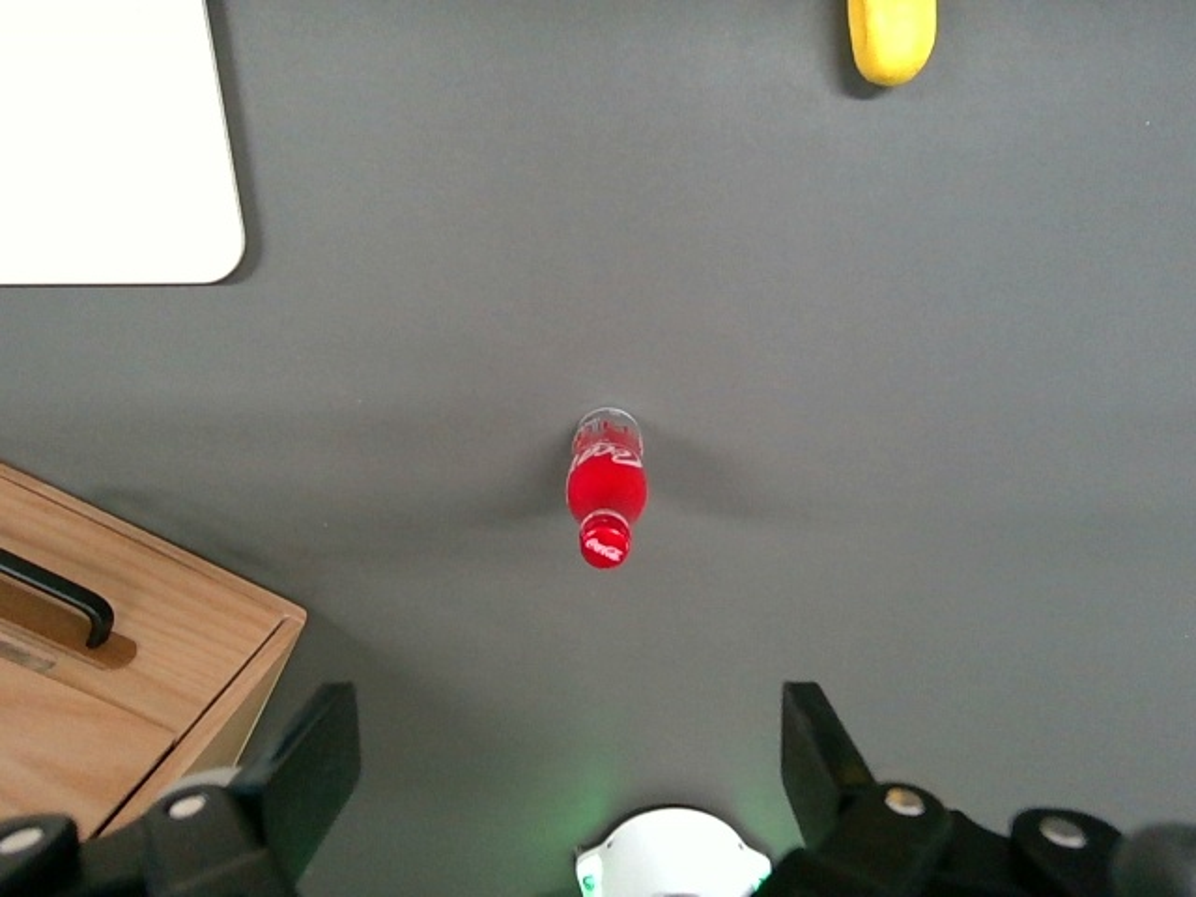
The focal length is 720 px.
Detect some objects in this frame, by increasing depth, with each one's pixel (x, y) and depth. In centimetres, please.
red soda bottle: [606, 483], 42.2 cm
white rectangular board: [116, 167], 49.4 cm
wooden drawer box: [193, 654], 50.5 cm

